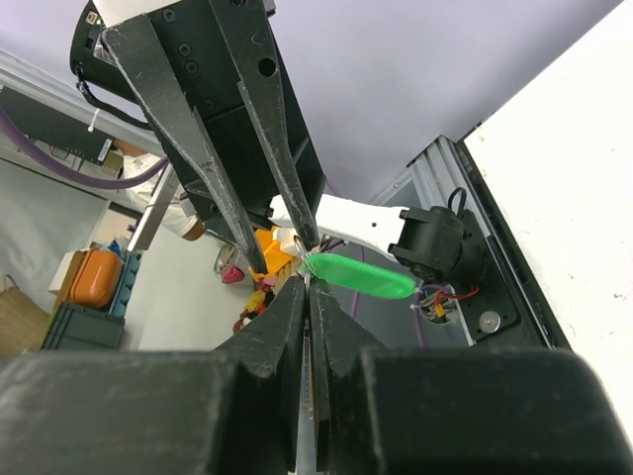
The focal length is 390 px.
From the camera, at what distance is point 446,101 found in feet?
2.245

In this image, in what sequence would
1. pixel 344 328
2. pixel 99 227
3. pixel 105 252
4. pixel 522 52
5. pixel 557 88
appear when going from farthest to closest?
pixel 99 227 → pixel 105 252 → pixel 522 52 → pixel 557 88 → pixel 344 328

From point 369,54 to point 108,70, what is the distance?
1.553 ft

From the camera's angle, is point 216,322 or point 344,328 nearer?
point 344,328

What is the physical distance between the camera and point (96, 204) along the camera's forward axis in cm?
304.1

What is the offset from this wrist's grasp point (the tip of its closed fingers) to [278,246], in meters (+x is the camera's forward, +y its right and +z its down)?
(0.852, -0.089, 0.009)

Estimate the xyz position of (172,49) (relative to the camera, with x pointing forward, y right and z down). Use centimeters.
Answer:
(16.5, -6.1, -8.0)

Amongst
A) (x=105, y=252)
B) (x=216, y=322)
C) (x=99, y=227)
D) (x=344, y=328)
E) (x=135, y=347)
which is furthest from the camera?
(x=99, y=227)

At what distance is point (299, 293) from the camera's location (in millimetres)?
124

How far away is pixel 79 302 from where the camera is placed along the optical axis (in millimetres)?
2170

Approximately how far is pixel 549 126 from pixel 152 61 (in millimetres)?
569

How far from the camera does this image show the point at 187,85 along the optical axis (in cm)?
17.0

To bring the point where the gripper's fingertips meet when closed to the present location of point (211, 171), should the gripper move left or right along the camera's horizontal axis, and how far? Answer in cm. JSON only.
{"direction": "left", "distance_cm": 3.8}

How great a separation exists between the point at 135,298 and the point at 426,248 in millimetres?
2376

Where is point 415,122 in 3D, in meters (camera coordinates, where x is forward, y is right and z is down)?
(0.713, 0.186, -0.209)

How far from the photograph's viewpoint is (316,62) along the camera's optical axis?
62.2cm

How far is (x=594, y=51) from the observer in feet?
1.762

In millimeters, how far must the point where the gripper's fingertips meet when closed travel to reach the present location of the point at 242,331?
59

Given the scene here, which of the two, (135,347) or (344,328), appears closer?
(344,328)

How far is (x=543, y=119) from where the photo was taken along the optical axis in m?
0.565

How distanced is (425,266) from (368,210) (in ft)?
0.348

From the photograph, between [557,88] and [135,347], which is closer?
[557,88]

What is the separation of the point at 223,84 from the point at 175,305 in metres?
2.609

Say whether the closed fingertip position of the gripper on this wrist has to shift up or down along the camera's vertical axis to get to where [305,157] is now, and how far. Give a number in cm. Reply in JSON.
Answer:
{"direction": "up", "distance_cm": 6.0}

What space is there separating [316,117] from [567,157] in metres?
0.394

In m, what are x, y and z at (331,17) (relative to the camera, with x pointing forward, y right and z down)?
(0.573, 0.026, -0.324)

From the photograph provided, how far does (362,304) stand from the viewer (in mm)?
747
